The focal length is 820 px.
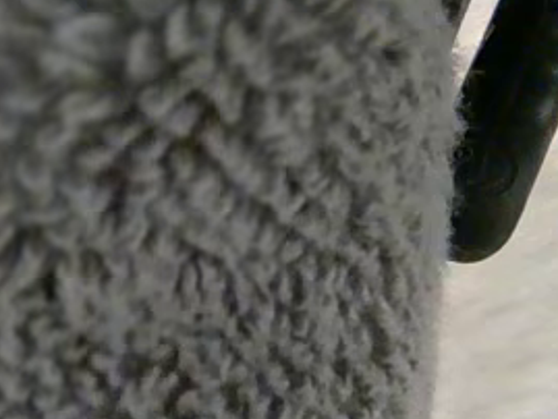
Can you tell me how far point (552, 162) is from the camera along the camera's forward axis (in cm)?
51.5

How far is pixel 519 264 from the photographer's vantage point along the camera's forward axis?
49.2 centimetres

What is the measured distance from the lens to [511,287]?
48.7 cm

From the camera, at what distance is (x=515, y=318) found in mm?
479

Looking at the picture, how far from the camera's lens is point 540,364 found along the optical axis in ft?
1.53
